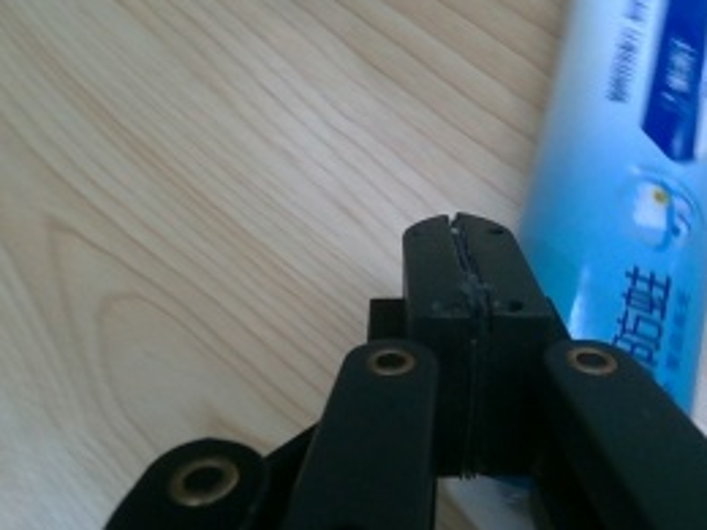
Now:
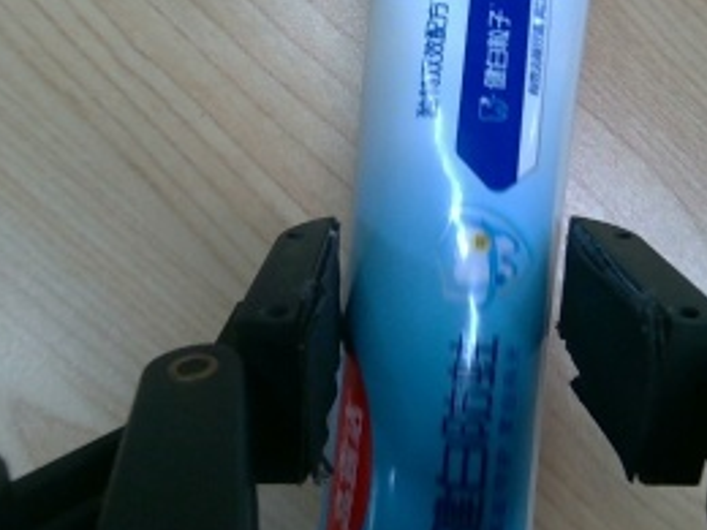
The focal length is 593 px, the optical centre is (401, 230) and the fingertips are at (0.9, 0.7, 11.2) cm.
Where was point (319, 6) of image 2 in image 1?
[500, 79]
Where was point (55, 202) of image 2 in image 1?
[267, 237]
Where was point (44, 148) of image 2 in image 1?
[260, 192]
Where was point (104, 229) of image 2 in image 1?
[311, 260]
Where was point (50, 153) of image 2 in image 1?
[265, 196]
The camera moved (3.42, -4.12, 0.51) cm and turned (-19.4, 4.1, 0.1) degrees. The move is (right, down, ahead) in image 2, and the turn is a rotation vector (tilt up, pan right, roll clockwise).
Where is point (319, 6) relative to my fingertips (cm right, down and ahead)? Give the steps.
In image 1: (500, 79)
Lens distortion: small
Corrected for the turn = (500, 79) rotated by (19.4, -4.1, -0.1) degrees = (468, -162)
Disparity in y = -162 − 6 = -168 px
Pixels from centre = -162 − 230 = -392 px
Depth = (focal length × move down − pixels from centre × move ahead) ÷ disparity = (593 × (-4.12) − (-392) × 0.51) ÷ (-168) = (-2443.16 − (-199.92)) ÷ (-168) = -2243.24 ÷ (-168) = 13.4 cm
Right of the camera = (x − centre x) × depth ÷ focal length = (319 − 401) × 13.4 ÷ 593 = -1.9 cm
Down from the camera = (y − centre y) × depth ÷ focal length = (6 − 230) × 13.4 ÷ 593 = -5.1 cm
Offset = (right, down, depth) − fingertips = (-1.9, -5.1, 13.4) − (0.9, 0.7, 11.2) = (-2.8, -5.8, 2.2) cm
If I closed now, would that point be between the fingertips? no
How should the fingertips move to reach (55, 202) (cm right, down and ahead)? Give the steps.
In image 1: (267, 237)
Lens distortion: small
Corrected for the turn = (267, 237) rotated by (19.4, -4.1, -0.1) degrees = (212, 27)
Disparity in y = 27 − 202 = -175 px
Pixels from centre = 27 − 230 = -203 px
Depth = (focal length × move down − pixels from centre × move ahead) ÷ disparity = (593 × (-4.12) − (-203) × 0.51) ÷ (-175) = (-2443.16 − (-103.53)) ÷ (-175) = -2339.63 ÷ (-175) = 13.4 cm
Right of the camera = (x − centre x) × depth ÷ focal length = (55 − 401) × 13.4 ÷ 593 = -7.8 cm
Down from the camera = (y − centre y) × depth ÷ focal length = (202 − 230) × 13.4 ÷ 593 = -0.6 cm
Offset = (right, down, depth) − fingertips = (-7.8, -0.6, 13.4) − (0.9, 0.7, 11.2) = (-8.7, -1.3, 2.2) cm
If I closed now, would that point be between the fingertips? no
